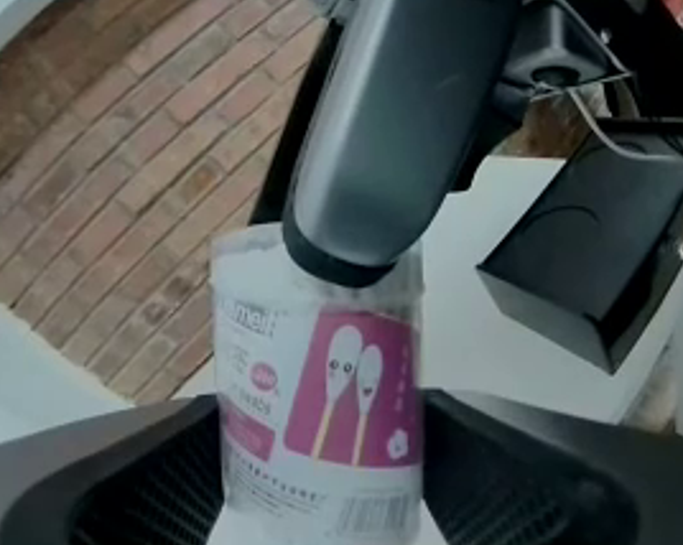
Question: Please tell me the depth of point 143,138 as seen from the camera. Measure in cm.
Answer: Depth: 58 centimetres.

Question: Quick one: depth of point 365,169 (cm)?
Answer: Close to 6 centimetres.

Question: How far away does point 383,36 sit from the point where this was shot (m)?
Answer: Its depth is about 0.06 metres.

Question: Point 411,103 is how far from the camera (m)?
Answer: Roughly 0.06 metres from the viewpoint.

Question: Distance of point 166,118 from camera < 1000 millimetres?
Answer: Yes

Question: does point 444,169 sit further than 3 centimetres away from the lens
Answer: Yes

